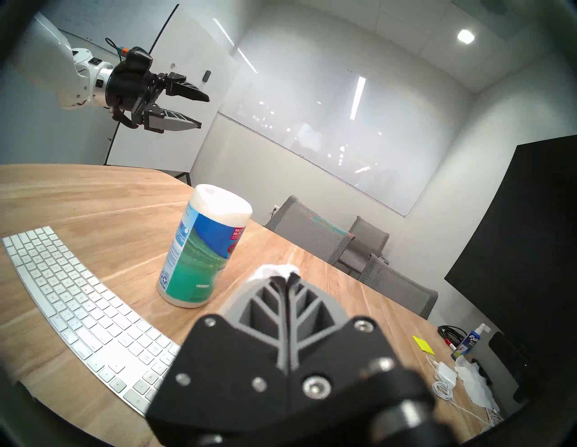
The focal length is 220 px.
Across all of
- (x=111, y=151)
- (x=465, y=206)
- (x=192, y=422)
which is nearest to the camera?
(x=192, y=422)

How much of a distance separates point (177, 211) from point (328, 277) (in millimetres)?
635

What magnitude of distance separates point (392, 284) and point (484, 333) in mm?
517

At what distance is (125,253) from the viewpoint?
419 millimetres

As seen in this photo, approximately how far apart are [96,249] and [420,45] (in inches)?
128.04

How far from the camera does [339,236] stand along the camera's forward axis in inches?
44.61

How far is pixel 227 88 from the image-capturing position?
8.340ft

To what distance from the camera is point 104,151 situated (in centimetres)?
179.0

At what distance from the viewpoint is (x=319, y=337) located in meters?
0.072

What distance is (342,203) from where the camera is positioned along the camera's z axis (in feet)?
8.776

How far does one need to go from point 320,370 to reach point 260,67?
331.0cm

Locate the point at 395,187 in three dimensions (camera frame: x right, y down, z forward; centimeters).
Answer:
(131.2, -37.2, 252.4)

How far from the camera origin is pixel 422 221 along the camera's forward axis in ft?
6.979

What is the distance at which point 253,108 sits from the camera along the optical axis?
2757 millimetres

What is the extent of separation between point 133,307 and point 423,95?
3.185m

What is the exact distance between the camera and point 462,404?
1.501 feet

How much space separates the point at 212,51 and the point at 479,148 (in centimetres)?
270.7

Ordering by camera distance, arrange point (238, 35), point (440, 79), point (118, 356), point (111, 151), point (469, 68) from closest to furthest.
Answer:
point (118, 356), point (111, 151), point (469, 68), point (440, 79), point (238, 35)

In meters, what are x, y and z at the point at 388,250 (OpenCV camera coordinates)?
(1.226, 0.379, 2.535)

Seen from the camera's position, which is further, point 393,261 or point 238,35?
point 238,35

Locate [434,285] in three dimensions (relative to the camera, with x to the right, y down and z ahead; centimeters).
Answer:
(106.9, 48.0, 144.6)

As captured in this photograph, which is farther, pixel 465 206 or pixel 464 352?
pixel 465 206

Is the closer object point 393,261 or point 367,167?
point 393,261
